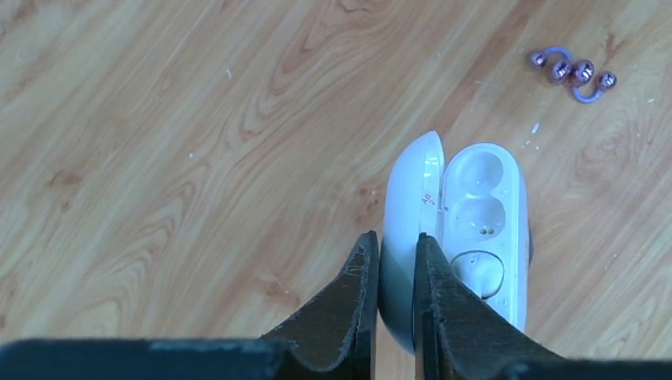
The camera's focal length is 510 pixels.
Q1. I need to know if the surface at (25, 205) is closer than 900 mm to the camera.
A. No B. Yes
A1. B

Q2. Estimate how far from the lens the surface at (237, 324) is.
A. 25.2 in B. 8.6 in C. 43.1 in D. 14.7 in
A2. D

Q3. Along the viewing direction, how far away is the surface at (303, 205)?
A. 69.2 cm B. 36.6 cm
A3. B

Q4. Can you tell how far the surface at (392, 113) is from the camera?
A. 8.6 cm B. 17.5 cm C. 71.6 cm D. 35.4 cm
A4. D

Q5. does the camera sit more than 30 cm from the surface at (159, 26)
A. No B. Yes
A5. B

